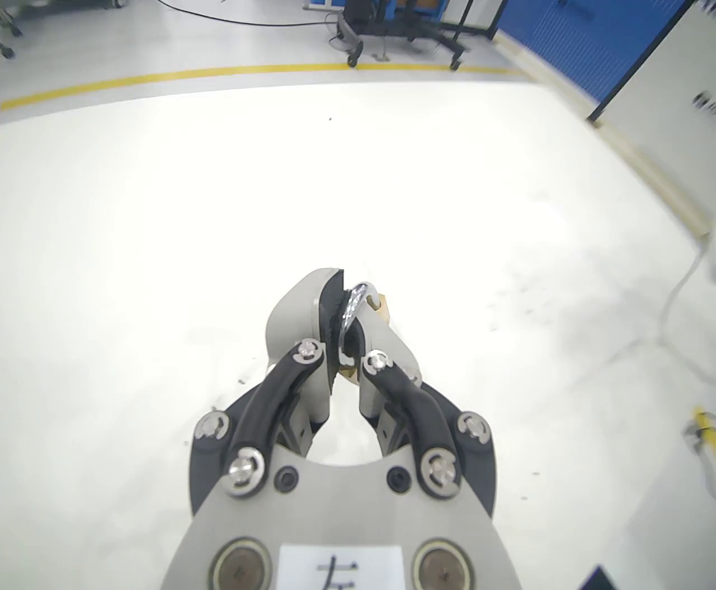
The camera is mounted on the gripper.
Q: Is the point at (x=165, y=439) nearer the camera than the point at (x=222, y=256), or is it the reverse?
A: the point at (x=165, y=439)
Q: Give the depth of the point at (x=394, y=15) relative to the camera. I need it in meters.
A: around 2.145 metres
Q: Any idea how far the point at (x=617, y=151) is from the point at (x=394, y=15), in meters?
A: around 2.304 metres
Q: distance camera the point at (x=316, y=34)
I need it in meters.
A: around 2.009 metres
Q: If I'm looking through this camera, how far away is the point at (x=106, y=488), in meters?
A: around 0.148 metres
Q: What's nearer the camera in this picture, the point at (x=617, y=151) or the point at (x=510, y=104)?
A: the point at (x=510, y=104)
